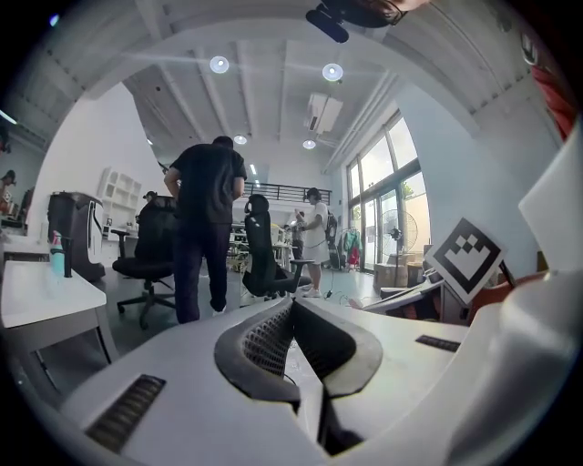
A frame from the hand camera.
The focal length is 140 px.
Prompt: What distance separates point <306, 135> from the camera? Answer in metres.
Response: 5.99 m

Prompt: In this picture, how far from the camera is point <187, 200>? Answer in metres.
Response: 0.75 m

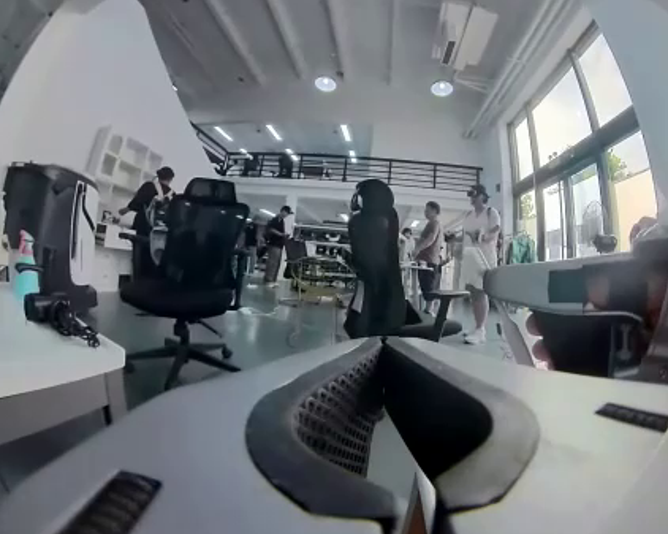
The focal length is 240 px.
Prompt: What distance separates point <274, 94> from the camera? Answer in metres.
Response: 6.69 m

Prompt: In this picture, how far from the camera is point <238, 268>? Answer in metres.
Response: 1.42 m

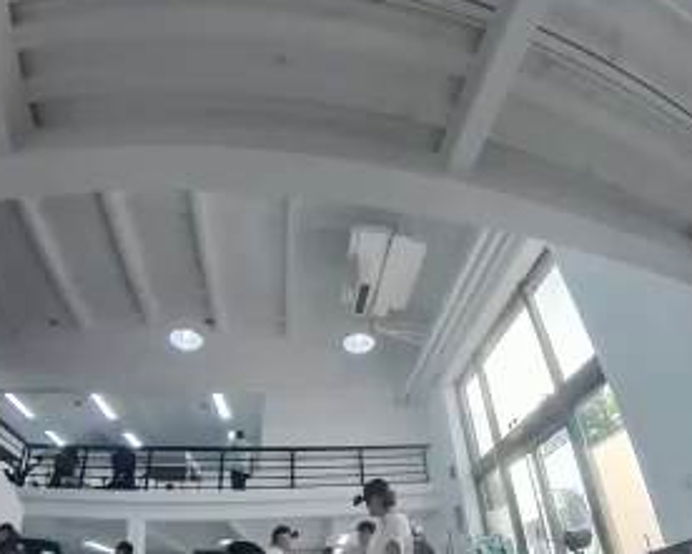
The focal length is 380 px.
Prompt: What distance separates point <435, 322> from the camera? Answer in metres.
Response: 6.34 m

Prompt: In this picture, how far from the camera is point <605, 71>? Answer in metres.
Response: 1.48 m

